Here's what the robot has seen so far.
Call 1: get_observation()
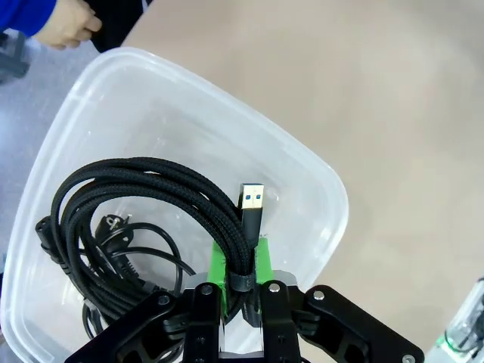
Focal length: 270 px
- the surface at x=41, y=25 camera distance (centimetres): 26
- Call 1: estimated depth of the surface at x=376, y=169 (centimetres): 28
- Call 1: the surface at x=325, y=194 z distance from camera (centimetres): 17
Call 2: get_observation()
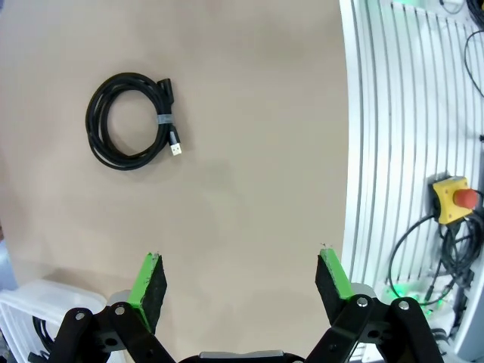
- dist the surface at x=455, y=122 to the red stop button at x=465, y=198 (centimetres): 18
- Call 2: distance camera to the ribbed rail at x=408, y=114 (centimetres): 45
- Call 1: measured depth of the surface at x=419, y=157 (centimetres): 28
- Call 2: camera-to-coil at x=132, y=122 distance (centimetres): 33
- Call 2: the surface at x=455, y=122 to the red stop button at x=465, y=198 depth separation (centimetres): 7
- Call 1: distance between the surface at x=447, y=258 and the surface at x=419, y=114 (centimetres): 20
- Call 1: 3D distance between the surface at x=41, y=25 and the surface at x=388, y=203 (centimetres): 51
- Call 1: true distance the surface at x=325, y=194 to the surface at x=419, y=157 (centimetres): 20
